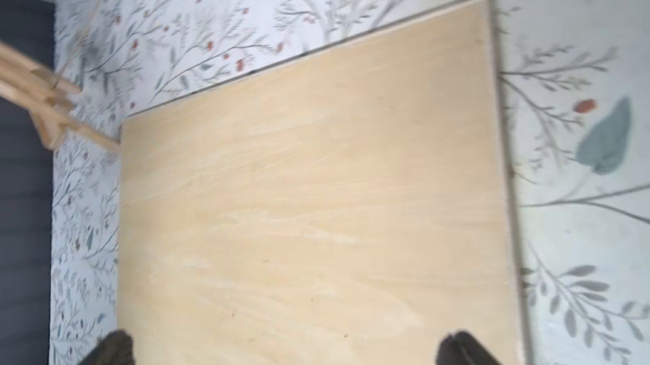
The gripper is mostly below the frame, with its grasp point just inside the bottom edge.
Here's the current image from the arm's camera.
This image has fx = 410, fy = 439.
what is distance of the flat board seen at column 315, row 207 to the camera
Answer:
~29.5 cm
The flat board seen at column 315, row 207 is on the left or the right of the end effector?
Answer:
right
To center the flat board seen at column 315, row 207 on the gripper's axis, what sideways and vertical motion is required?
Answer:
1.4 cm right, 9.5 cm down
